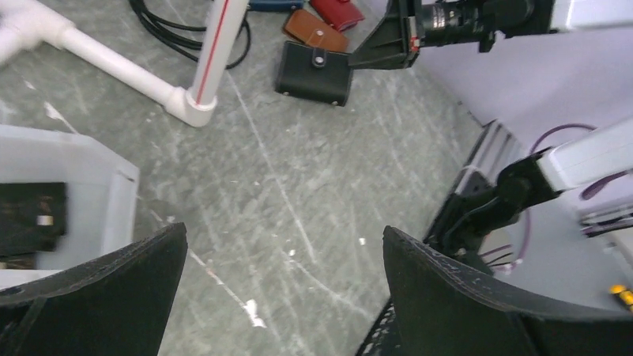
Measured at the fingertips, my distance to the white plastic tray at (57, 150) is 9.3 inches.
